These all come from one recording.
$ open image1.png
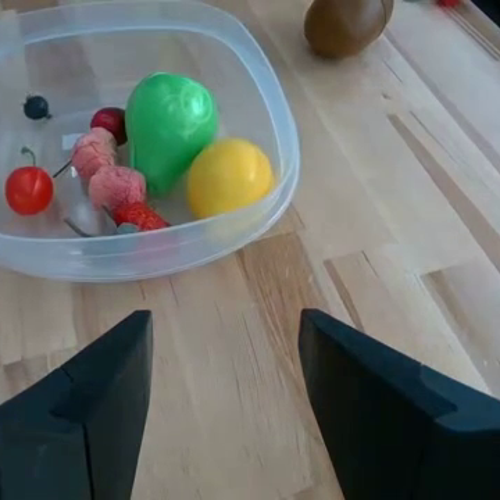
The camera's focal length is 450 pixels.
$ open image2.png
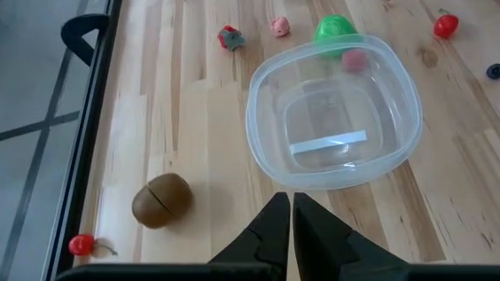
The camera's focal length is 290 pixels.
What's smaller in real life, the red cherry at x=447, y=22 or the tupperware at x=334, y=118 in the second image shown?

red cherry

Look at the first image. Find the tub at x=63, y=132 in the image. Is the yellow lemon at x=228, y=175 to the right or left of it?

right

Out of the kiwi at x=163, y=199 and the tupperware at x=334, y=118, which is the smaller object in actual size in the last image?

kiwi

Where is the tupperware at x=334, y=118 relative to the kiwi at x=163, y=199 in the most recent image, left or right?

right

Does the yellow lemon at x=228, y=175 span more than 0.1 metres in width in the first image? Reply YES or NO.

NO

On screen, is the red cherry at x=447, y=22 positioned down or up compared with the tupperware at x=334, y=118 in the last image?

up

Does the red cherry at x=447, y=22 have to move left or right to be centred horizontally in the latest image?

left

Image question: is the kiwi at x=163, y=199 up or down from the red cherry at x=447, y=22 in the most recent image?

down

